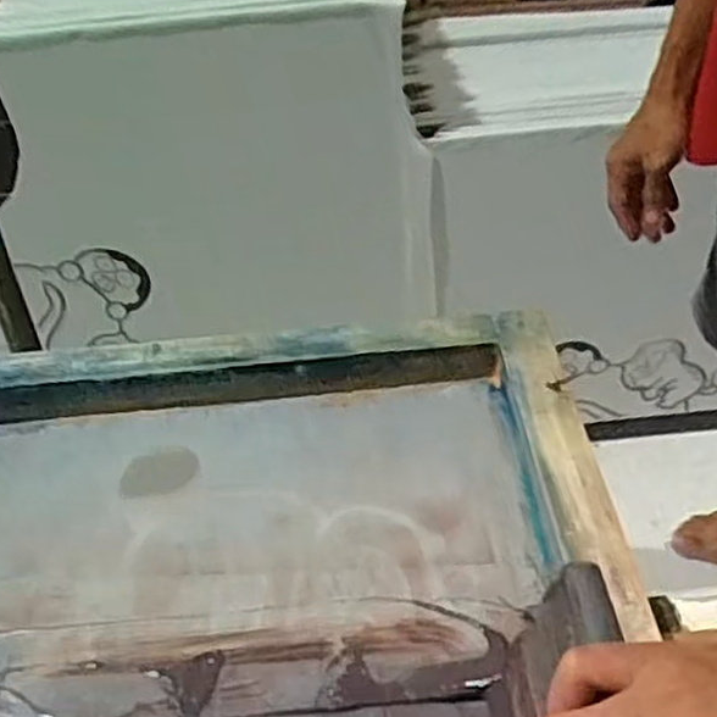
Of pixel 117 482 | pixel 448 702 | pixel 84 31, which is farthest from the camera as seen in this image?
pixel 84 31

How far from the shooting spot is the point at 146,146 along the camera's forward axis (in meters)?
1.106

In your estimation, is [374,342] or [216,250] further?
[216,250]

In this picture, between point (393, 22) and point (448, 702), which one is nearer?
point (448, 702)

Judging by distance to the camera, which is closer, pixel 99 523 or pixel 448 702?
pixel 448 702

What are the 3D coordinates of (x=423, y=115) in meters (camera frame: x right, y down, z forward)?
(0.089, -0.331, 1.247)

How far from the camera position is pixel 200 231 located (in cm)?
121.9

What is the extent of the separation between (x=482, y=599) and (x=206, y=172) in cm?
77.0

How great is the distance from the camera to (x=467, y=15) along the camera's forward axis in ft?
4.952

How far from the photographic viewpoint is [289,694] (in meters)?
0.481

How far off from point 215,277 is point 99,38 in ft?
1.238

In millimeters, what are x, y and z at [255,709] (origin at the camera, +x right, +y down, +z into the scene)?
(-53, 179, 475)

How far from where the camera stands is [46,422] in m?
0.641

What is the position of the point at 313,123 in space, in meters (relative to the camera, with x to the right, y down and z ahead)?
(-0.054, -0.285, 1.109)

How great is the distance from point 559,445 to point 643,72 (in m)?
0.931

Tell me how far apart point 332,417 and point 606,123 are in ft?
2.470

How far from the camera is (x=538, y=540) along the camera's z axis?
1.782 feet

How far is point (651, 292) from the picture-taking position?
1414 millimetres

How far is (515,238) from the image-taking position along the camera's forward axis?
1.316 m

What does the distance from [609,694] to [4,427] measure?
1.483 ft

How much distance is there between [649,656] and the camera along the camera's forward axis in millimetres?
356

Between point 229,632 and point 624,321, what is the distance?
1.075 meters

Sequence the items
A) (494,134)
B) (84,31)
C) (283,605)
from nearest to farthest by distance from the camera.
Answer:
1. (283,605)
2. (84,31)
3. (494,134)
